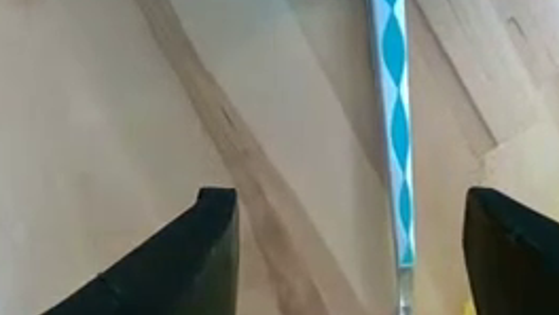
[request] Camera-to-blue-handled spoon at pixel (401, 199) range in m? Roughly is fine.
[reply] 0.27
[request] Is distance camera to the point at (136, 210) smaller than 0.2 meters? Answer yes or no.
[reply] no
[request] Under 0.06 meters from the camera, the point at (197, 233)? Answer yes or no.
[reply] no
[request] Estimate the camera's range to the point at (236, 87). Answer in m. Roughly is fine.
[reply] 0.28
[request] camera to the point at (367, 144) distance pls
Answer in m. Roughly is fine.
[reply] 0.29
[request] What's the distance from my viewpoint to the point at (47, 26) in m? Roughly is fine.
[reply] 0.26
[request] How far is the point at (242, 254) from where the picture was taken in m? Roughly is fine.
[reply] 0.27
[request] Depth reading at the point at (121, 184) in m? Roughly is fine.
[reply] 0.26
